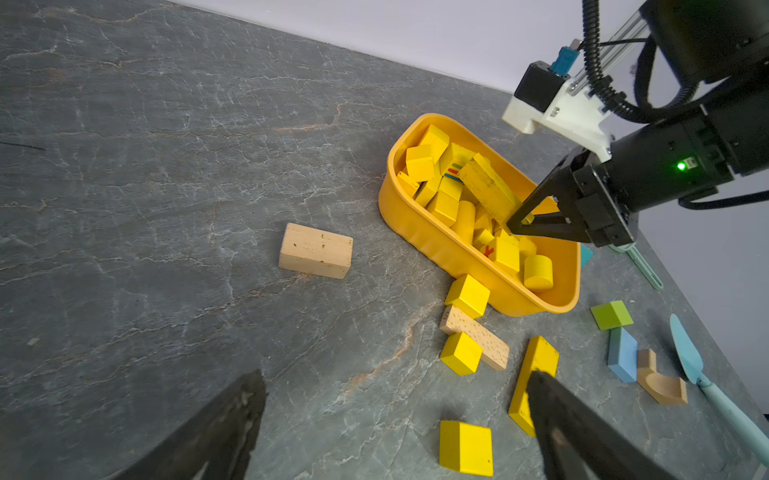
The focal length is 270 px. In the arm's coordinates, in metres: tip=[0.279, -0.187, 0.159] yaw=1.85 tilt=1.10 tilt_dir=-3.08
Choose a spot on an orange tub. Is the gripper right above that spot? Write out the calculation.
Orange tub: pixel (416, 228)
Spot straight below the gripper: (313, 409)
Offset right in the image ≈ 0.075 m
Offset up in the image ≈ 0.150 m
Image right, in the arm's axes = (cos(yaw), sin(yaw)) = (cos(1.85), sin(1.85)) = (-0.276, 0.961)
Image up, in the arm's axes = (-sin(yaw), cos(yaw)) = (-0.961, -0.276)
Move = offset right × image right + offset up × image up = 0.075 × (-0.276, 0.961) + 0.150 × (-0.961, -0.276) = (-0.165, 0.031) m
Target = tip + move = (0.279, -0.187) + (-0.165, 0.031) = (0.114, -0.156) m
Distance to move = √((-0.165)² + 0.031²) = 0.168 m
Lined up (within 0.02 m)? 0.168 ≥ 0.02, so no
